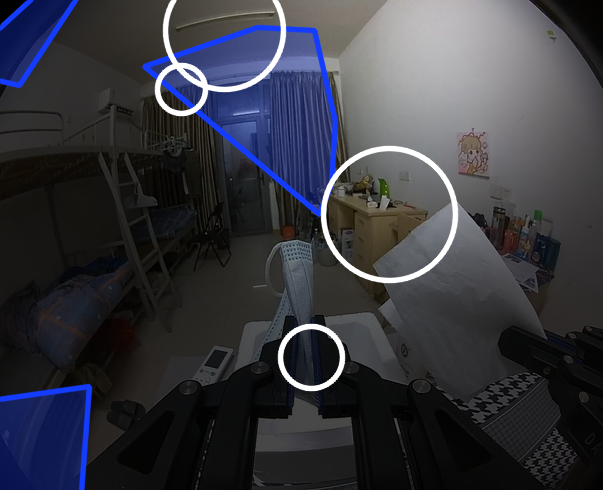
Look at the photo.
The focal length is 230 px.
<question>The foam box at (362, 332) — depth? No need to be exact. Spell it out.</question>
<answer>one foot</answer>
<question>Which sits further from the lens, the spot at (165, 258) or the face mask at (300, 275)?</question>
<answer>the spot at (165, 258)</answer>
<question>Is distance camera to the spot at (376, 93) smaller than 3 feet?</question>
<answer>no</answer>
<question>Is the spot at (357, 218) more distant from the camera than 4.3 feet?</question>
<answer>yes</answer>
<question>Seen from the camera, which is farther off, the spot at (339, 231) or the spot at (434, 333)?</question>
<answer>the spot at (339, 231)</answer>
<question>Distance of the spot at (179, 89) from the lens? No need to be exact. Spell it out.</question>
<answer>eight feet</answer>
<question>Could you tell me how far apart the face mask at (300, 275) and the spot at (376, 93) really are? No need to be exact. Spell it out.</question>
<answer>nine feet</answer>
